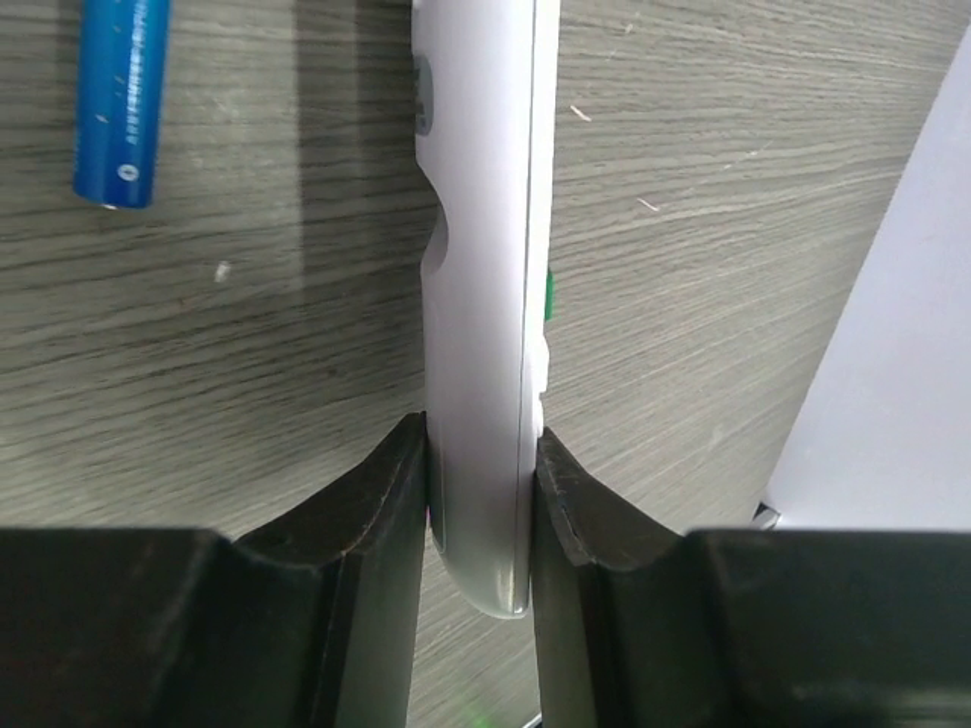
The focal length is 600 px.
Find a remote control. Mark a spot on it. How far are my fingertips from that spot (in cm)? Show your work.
Where the fingertips would meet: pixel (476, 435), depth ≈ 14.9 cm
Remote control: pixel (483, 229), depth ≈ 9.8 cm
Forward = object depth - fingertip depth = 9.8 - 14.9 = -5.1 cm
Right of the fingertips ≈ 0.2 cm
Down from the fingertips ≈ -4.0 cm
Total distance = √(forward² + right² + down²) = √((-5.1)² + 0.2² + (-4.0)²) = 6.5 cm
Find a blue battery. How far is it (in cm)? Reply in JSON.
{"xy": [122, 99], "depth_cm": 8.1}
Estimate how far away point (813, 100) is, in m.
0.23
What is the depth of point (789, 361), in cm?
35.0
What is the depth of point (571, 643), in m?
0.07
